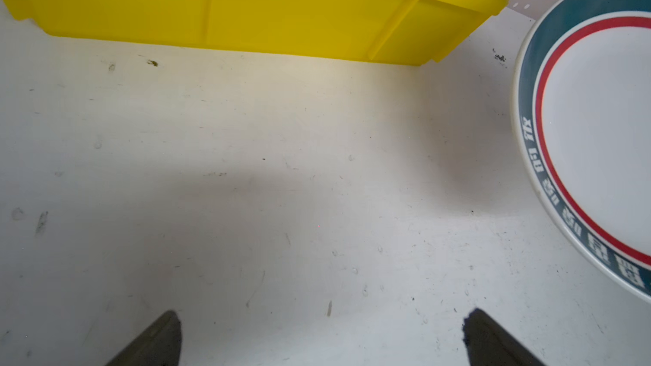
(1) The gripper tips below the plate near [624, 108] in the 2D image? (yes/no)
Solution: Yes.
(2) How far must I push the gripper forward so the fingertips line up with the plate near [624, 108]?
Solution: Roughly 11.3 cm ahead of the tips.
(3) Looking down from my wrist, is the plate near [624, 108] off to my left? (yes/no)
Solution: No.
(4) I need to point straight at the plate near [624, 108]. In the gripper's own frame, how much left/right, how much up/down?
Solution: It's 19.3 cm right and 3.1 cm up.
